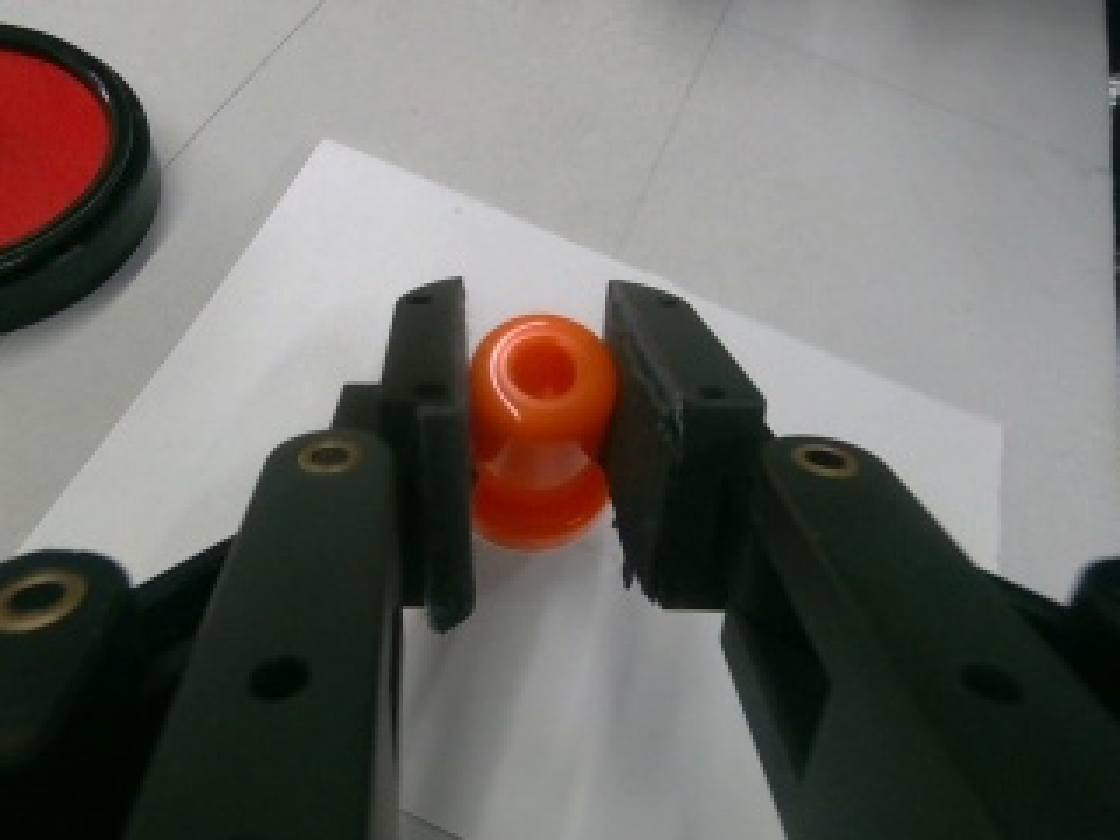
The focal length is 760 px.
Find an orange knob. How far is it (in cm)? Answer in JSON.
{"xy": [540, 376], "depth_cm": 10.1}
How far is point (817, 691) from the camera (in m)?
0.07
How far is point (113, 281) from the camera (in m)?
0.14
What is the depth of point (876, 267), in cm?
16.6
